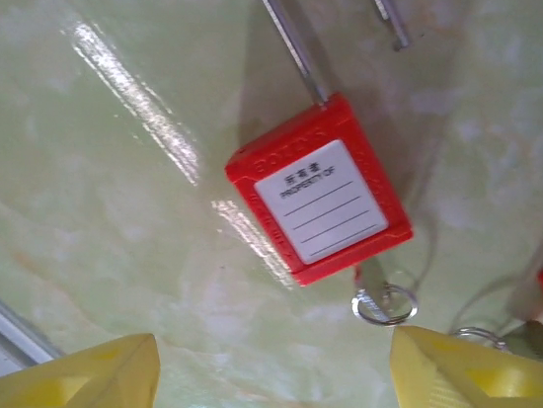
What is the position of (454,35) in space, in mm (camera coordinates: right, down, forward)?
(51, -47, 107)

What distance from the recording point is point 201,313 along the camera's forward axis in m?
0.155

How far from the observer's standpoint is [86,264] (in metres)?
0.149

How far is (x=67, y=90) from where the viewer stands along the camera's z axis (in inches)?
4.78

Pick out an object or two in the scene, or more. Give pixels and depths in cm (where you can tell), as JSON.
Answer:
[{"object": "red padlock", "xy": [318, 192], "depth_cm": 11.0}, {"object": "small metal key", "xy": [371, 280], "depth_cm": 14.3}, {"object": "ring", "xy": [384, 305]}]

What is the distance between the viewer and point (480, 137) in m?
0.118

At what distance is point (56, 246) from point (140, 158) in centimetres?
5.3

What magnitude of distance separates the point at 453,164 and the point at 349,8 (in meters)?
0.058

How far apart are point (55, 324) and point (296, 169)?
13.0 centimetres

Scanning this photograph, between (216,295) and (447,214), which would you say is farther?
(216,295)

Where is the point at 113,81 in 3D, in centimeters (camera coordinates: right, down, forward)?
(-5.0, -3.9, 11.9)

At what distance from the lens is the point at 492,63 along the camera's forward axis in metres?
0.109

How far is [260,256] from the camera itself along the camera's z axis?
0.142 m

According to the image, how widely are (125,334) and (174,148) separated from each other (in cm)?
8.7

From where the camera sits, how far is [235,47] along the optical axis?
11.2cm

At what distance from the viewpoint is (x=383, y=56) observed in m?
0.111

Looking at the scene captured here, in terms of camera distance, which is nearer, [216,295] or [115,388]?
[115,388]

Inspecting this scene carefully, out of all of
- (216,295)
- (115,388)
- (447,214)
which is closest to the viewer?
(115,388)
